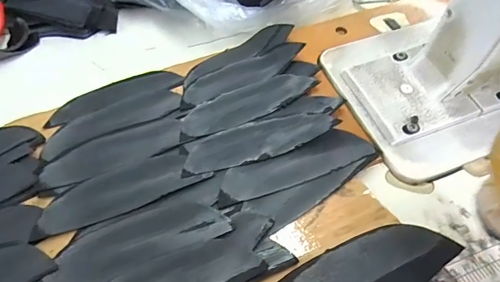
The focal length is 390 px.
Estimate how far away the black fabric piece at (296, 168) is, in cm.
34.9
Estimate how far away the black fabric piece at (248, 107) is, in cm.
39.8
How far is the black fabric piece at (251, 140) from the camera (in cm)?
36.7
